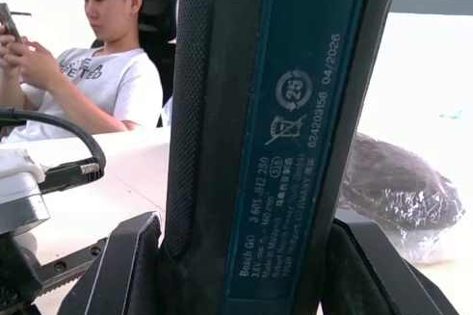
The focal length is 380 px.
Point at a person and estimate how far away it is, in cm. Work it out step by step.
Position in the image: (77, 68)
Endpoints: (0, 66), (143, 51)
Size in pixels = √((143 - 0)² + (66 - 51)²) = 144 px
Physical size ≈ 35.2 cm
Depth = focal length × physical size / size in pixels = 380 × 35.2 / 144 = 92.9 cm
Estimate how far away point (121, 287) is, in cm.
6.5
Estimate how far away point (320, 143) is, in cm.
6.2
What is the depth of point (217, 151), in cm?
6.3
